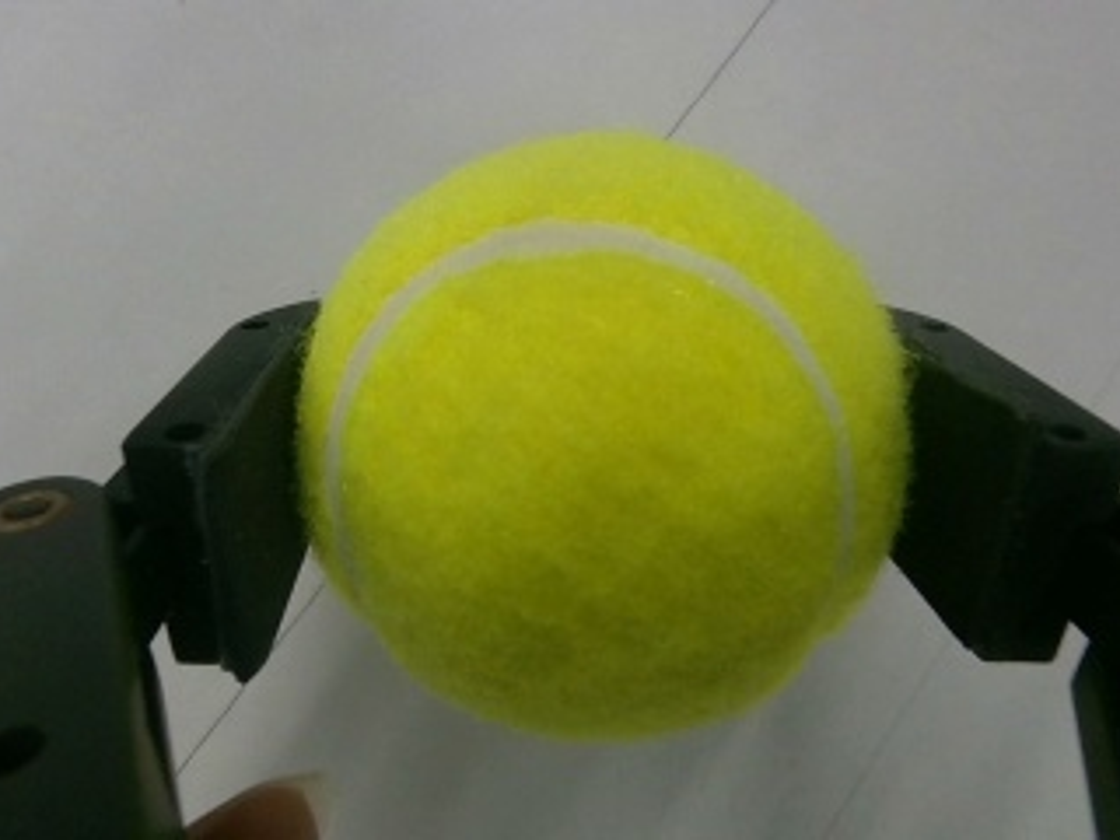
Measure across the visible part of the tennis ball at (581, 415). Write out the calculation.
Real span: about 6.6 cm
Edges: (387, 221), (810, 644)
Apparent span = sqrt((810 - 387)^2 + (644 - 221)^2) = 598 px
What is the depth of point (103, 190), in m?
0.136
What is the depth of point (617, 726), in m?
0.083
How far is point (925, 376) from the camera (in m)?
0.092
